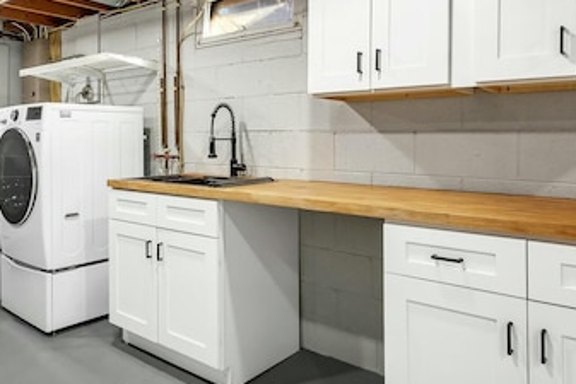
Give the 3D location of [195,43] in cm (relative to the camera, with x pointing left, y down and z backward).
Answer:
(67, -107, -333)

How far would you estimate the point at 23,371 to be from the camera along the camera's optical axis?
8.47 ft

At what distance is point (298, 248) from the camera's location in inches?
115

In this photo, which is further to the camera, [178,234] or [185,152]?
[185,152]

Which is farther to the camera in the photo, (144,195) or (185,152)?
(185,152)

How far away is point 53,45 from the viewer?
14.3 ft

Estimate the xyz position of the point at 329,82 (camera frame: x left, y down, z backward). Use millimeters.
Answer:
(-184, -529, -2306)

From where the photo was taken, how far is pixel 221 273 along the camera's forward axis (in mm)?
2348

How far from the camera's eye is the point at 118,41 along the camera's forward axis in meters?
3.85

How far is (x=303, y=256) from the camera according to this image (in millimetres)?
2920

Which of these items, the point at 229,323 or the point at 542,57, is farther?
the point at 229,323

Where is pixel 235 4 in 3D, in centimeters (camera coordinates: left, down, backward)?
(37, -126, -312)

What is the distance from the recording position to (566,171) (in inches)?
84.3

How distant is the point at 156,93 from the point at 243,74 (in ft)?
3.07

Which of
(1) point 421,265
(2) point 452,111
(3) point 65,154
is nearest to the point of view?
(1) point 421,265

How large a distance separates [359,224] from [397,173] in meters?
0.35

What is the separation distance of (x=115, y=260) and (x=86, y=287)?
1.91 ft

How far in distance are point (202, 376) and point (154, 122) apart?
1971 millimetres

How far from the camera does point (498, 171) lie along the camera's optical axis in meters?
2.29

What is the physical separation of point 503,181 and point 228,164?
1.69m

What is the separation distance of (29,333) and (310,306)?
183 centimetres

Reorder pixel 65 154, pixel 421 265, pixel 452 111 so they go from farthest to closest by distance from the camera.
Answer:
pixel 65 154, pixel 452 111, pixel 421 265

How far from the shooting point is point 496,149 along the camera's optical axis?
229 cm
